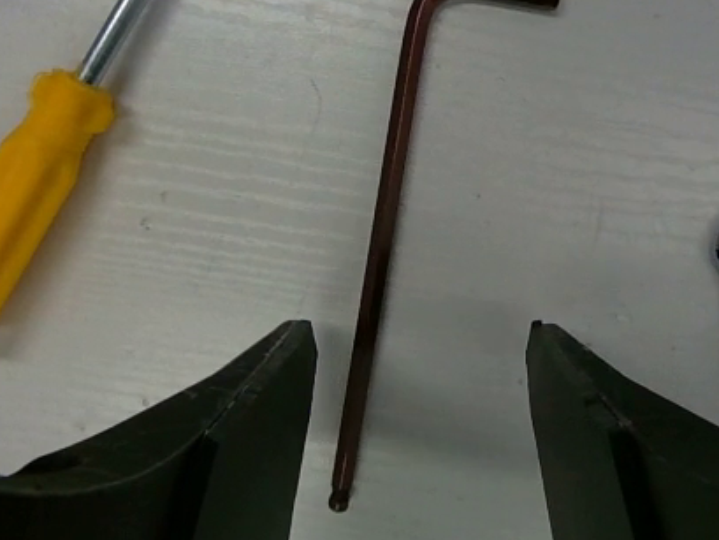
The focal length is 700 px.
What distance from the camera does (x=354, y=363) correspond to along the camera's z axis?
0.160 m

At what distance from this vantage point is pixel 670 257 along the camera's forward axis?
15.0 centimetres

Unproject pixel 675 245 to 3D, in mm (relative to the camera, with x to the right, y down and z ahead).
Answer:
(71, -5, 149)

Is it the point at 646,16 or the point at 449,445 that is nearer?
the point at 646,16

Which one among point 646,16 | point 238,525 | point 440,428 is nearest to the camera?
point 238,525

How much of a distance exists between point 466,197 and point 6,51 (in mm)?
108

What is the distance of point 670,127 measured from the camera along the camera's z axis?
5.70 inches

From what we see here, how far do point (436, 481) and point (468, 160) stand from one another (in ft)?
0.247

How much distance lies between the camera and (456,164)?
0.497 feet

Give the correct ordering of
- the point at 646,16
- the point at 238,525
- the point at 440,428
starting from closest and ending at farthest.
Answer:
the point at 238,525
the point at 646,16
the point at 440,428

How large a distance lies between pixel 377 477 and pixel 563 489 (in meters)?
0.065

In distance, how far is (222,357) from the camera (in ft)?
0.543

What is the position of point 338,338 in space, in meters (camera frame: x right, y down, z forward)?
(-0.005, 0.016, 0.162)

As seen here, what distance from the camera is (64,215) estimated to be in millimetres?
163

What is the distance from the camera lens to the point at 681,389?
0.154 metres

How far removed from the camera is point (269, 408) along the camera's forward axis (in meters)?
0.113

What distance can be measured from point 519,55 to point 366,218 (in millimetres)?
49

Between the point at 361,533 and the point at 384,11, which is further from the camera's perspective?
the point at 361,533

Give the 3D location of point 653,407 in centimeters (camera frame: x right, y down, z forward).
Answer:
(4.0, 1.9, 9.2)

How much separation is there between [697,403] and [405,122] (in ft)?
0.304

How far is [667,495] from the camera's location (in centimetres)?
6.1

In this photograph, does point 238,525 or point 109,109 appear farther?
point 109,109

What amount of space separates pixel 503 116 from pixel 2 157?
0.346 feet
